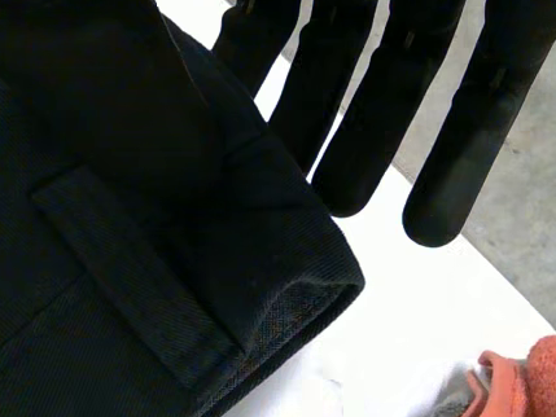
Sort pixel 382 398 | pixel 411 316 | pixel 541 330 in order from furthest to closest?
pixel 541 330
pixel 411 316
pixel 382 398

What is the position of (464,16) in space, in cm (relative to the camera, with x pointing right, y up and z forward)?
(20.3, 20.9, 56.1)

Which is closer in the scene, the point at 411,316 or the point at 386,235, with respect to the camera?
the point at 411,316

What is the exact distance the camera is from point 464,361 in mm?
405

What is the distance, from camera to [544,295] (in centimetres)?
60.8

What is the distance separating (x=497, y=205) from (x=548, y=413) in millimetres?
397

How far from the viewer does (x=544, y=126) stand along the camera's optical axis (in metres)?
0.559

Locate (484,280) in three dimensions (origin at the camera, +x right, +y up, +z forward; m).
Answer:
(0.230, -0.080, 0.565)

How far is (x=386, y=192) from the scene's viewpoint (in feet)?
1.846

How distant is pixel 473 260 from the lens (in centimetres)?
58.9

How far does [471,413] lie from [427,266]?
0.252 m

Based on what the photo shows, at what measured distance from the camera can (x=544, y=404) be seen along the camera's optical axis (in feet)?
0.820

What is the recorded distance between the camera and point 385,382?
1.055 ft

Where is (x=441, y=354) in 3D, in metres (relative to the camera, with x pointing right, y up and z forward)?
(0.126, -0.113, 0.390)

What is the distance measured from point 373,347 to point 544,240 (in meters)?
0.355

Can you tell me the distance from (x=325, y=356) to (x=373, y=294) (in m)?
0.100

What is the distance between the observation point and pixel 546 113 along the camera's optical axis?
55.5cm

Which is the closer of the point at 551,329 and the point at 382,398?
the point at 382,398

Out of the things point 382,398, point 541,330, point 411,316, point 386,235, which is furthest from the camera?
point 541,330

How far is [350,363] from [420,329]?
10.8 centimetres

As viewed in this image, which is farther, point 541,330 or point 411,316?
point 541,330

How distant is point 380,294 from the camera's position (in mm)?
395

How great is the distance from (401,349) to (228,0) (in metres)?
0.506
